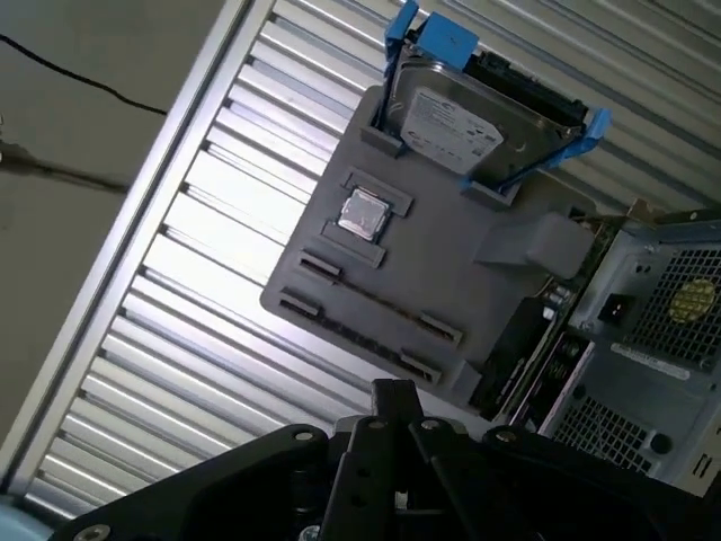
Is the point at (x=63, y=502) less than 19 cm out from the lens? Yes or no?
No
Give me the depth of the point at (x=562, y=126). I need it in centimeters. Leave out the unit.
21.8
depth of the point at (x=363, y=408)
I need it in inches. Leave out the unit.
14.9
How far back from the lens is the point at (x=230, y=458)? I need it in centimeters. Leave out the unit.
9.9
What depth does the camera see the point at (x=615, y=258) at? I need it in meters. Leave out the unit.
0.366
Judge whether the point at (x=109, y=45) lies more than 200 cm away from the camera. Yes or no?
No
